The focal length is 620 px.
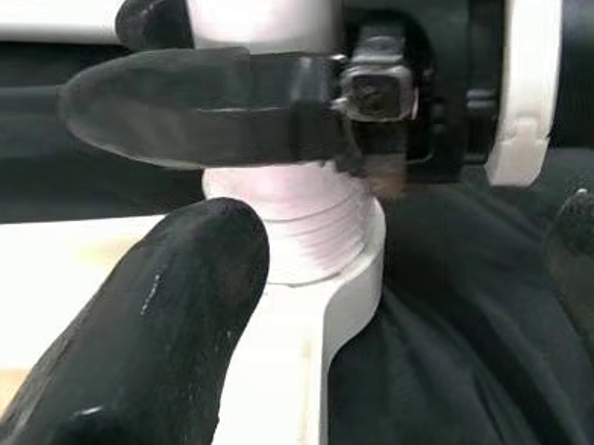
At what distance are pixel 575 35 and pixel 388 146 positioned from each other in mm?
42

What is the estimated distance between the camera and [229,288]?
0.282ft

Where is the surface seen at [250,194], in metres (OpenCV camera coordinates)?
(-0.011, -0.008, 0.163)

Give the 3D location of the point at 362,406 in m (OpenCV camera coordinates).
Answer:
(0.019, 0.053, 0.181)

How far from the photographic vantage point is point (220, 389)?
0.270ft

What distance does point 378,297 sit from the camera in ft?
0.667

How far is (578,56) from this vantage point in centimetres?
11.6

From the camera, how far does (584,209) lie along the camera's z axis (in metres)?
0.087

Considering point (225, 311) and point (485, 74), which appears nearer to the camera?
point (225, 311)

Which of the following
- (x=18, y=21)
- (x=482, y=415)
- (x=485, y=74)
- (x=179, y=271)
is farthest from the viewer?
(x=18, y=21)

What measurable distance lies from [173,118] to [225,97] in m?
0.012

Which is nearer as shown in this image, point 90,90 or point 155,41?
point 90,90

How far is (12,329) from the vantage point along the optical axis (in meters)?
0.193

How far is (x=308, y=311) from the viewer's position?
0.593 ft

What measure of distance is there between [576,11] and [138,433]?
0.107 metres

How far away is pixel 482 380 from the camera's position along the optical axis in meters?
0.186

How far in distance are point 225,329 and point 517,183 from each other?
7.7 cm

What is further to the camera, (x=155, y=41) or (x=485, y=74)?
(x=155, y=41)

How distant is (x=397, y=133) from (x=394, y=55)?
0.016 meters

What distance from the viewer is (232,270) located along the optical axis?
0.089 meters

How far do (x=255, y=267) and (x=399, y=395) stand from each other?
0.100 meters

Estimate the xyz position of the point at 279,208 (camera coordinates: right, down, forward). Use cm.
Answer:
(-0.4, -0.4, 16.4)

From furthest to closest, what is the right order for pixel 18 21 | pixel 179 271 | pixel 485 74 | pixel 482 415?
pixel 18 21 → pixel 482 415 → pixel 485 74 → pixel 179 271
